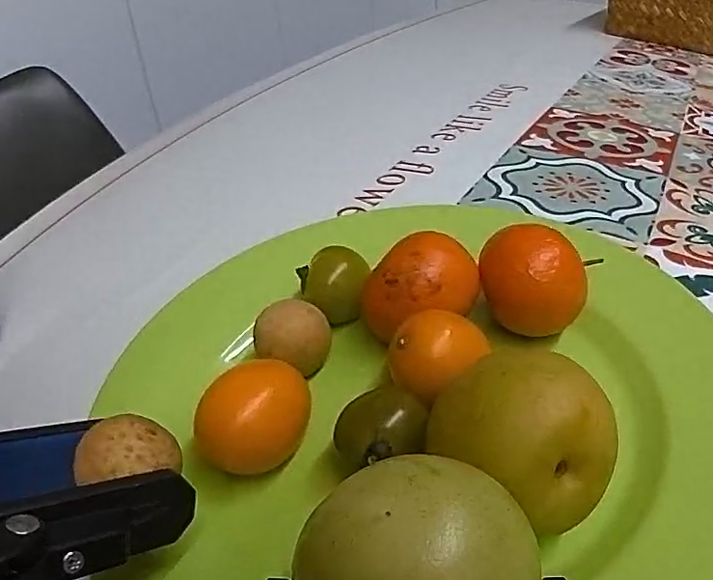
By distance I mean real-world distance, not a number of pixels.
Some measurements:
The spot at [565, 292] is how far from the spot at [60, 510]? Looks like 16.2 centimeters.
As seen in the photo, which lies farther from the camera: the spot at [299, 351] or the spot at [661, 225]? the spot at [661, 225]
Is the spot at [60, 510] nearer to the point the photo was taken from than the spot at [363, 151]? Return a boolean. True
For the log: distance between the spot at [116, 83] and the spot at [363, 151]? Around 78.0 centimeters.
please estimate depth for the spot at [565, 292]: That's 19.0 centimeters.
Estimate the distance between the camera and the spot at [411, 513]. Maybe 9.3 centimeters.
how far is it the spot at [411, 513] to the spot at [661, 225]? It comes to 24.8 centimeters.
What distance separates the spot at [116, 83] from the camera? About 96.8 centimeters from the camera.
